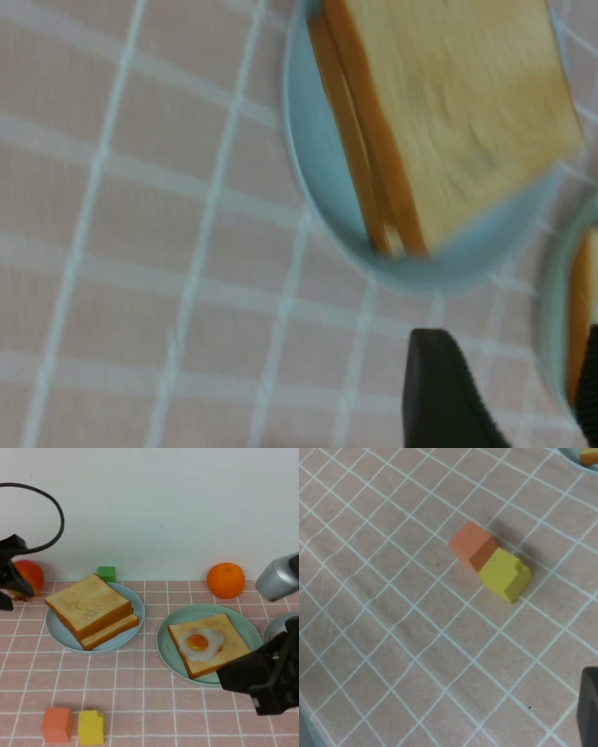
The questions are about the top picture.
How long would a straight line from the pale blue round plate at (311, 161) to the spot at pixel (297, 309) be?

Roughly 7.8 cm in a straight line.

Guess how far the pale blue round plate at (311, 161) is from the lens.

Roughly 26.9 cm.

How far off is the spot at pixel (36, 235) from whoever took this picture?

It's roughly 22.4 cm from the lens.

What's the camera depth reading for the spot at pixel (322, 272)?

Approximately 29.6 cm.

